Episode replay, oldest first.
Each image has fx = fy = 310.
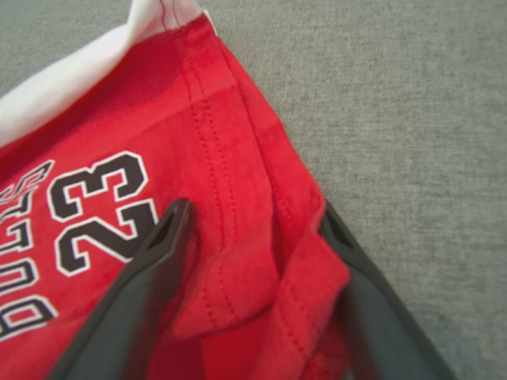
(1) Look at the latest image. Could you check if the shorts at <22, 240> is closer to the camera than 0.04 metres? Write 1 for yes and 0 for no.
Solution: 0
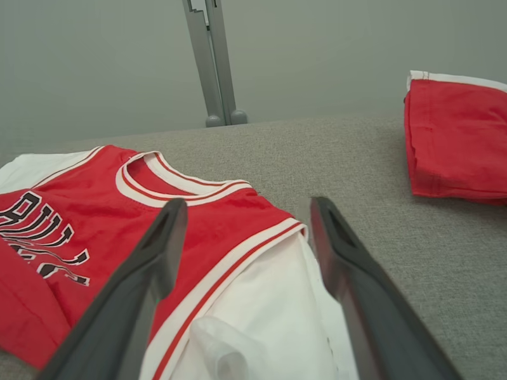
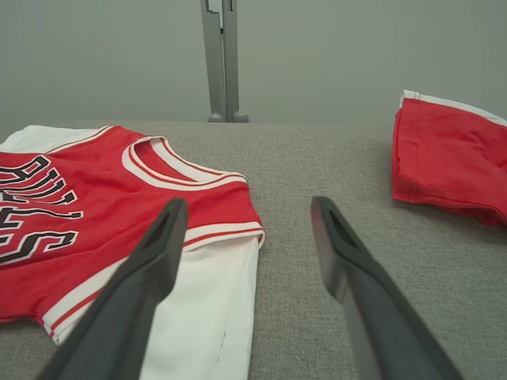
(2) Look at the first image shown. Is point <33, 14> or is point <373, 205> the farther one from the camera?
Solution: point <33, 14>
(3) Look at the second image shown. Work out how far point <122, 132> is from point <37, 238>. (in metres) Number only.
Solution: 0.559
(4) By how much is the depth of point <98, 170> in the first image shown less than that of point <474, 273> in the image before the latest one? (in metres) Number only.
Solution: 0.107
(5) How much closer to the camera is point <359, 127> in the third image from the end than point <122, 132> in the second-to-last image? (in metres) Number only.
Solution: 0.649
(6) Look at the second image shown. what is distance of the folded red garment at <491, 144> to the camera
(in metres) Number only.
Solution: 0.246
